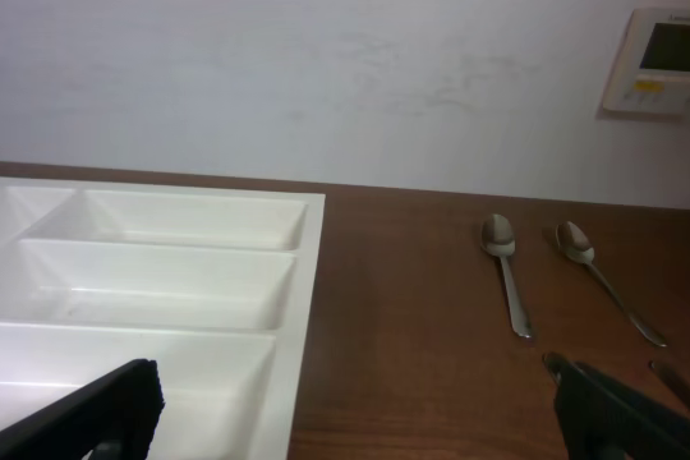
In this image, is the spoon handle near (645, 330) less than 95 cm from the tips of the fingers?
yes
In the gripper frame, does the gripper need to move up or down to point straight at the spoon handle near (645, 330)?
down
